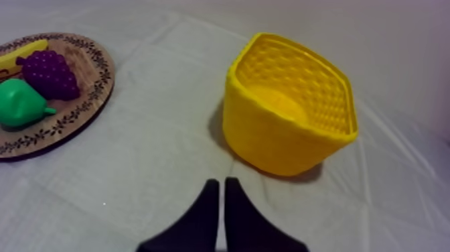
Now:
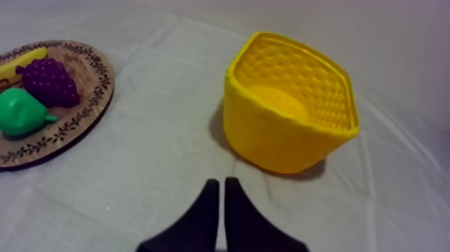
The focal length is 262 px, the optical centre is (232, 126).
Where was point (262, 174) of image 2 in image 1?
[260, 175]
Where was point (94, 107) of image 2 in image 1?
[93, 101]
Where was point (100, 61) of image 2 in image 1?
[101, 56]
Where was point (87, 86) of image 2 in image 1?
[87, 80]
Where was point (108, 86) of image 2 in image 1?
[108, 80]
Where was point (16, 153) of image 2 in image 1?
[13, 144]
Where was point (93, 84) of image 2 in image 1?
[93, 78]
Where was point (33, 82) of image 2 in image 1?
[34, 74]
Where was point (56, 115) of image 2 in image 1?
[55, 108]
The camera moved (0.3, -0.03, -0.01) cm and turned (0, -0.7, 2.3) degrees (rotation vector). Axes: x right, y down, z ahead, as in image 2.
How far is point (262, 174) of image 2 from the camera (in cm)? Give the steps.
In image 1: (260, 175)
Lens distortion: small
Corrected for the turn = (260, 175) rotated by (0, 0.7, -2.3) degrees = (265, 174)
Disparity in x = 265 - 262 = 3 px, too small to triangulate
Estimated depth: about 33.9 cm
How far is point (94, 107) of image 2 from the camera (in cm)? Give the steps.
In image 1: (93, 101)
Lens distortion: too large to triangulate
Estimated depth: about 32.6 cm
